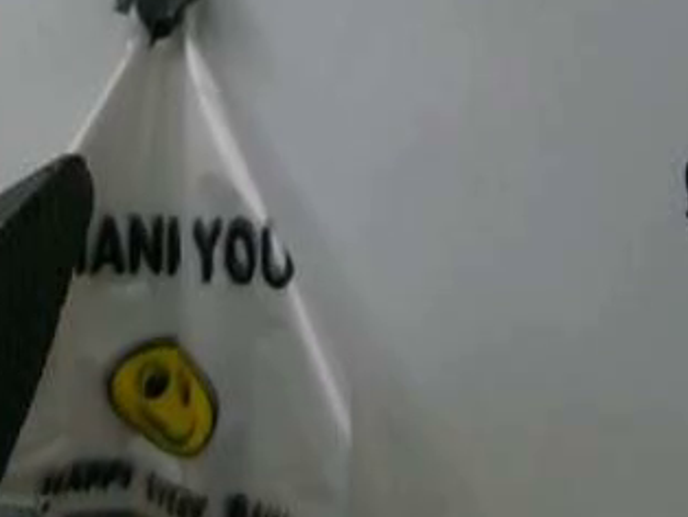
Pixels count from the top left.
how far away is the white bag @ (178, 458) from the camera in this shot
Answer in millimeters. 527 mm
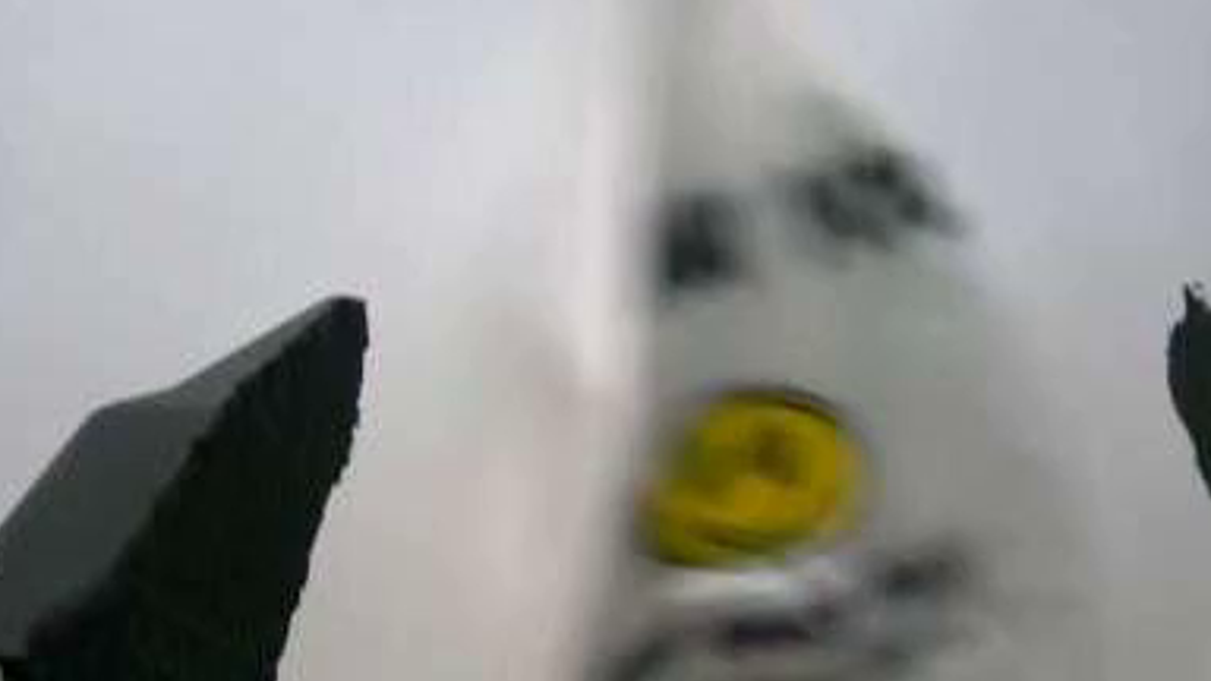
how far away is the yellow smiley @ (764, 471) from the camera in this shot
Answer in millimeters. 474 mm
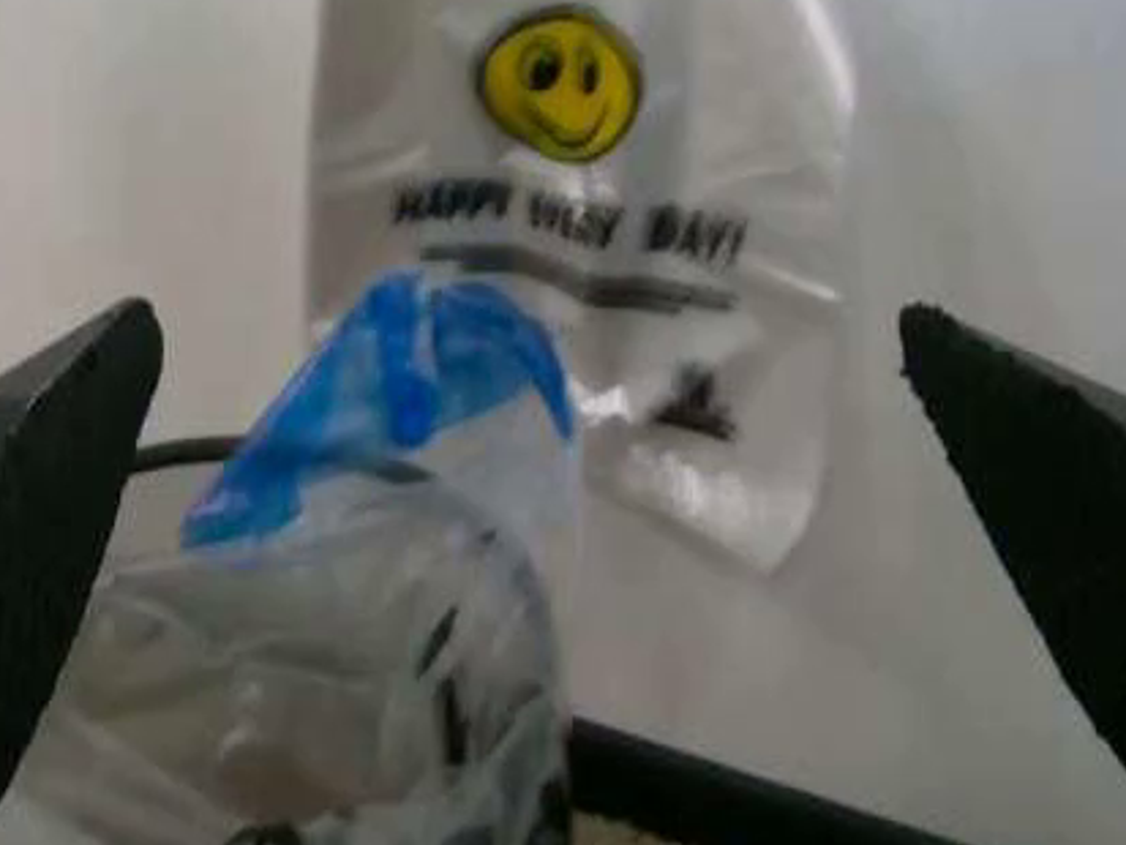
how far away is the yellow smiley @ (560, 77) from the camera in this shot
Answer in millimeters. 499 mm
